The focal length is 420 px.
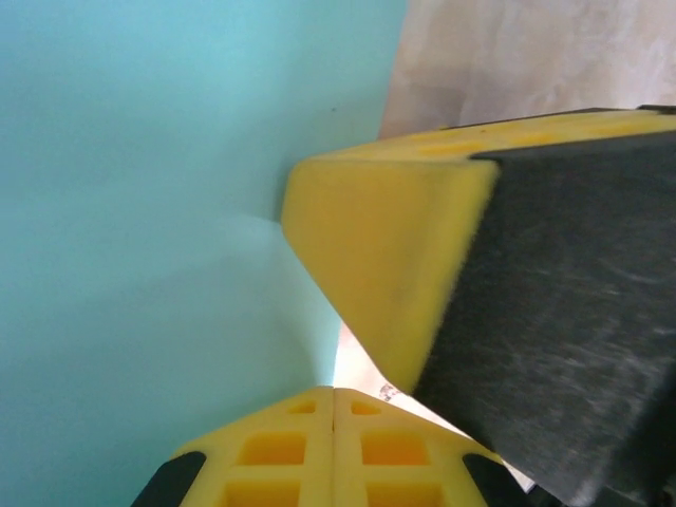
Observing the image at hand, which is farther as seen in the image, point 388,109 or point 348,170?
point 388,109

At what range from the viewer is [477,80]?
0.106 meters

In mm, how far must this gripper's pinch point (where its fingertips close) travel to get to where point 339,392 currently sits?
9

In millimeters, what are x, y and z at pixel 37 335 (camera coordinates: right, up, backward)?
(-44, -12, -62)

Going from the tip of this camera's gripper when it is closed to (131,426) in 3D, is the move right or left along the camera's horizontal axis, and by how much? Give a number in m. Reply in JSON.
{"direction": "left", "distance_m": 0.038}

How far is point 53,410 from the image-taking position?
0.067 meters

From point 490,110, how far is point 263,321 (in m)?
0.084

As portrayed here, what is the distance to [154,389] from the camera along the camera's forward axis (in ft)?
0.255

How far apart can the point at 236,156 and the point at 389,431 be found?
2.14 inches

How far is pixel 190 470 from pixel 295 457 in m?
0.020

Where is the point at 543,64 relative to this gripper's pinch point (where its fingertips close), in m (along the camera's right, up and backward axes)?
(0.063, 0.092, -0.030)

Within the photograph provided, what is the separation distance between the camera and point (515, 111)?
0.402 feet

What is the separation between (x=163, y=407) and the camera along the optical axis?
0.264 feet

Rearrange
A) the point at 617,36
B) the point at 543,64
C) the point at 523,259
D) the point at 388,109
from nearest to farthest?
the point at 523,259 → the point at 388,109 → the point at 543,64 → the point at 617,36

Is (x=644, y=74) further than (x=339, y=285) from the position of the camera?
Yes

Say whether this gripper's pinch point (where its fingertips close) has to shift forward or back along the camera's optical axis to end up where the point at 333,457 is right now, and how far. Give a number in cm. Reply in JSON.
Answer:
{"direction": "back", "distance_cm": 3.1}

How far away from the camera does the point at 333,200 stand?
66mm

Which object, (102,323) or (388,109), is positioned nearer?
(102,323)

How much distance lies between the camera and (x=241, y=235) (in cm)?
7.8

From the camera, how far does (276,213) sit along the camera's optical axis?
81 mm

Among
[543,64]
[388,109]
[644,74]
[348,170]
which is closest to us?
[348,170]

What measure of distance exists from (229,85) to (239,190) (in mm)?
18

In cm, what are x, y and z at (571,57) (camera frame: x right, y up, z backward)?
(7.7, 6.4, -13.2)

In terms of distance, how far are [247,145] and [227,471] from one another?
0.171 ft

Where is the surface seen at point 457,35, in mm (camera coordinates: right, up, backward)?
(29, 52, -96)

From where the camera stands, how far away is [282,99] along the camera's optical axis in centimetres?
7.4
